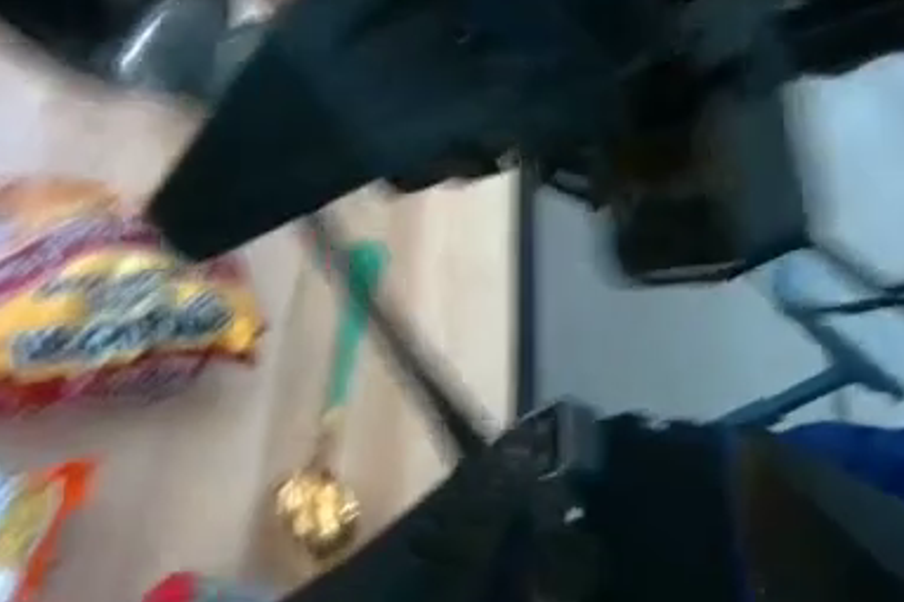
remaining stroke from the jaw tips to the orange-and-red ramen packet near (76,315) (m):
0.186
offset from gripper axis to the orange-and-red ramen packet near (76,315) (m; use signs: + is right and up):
[-0.203, -0.044]
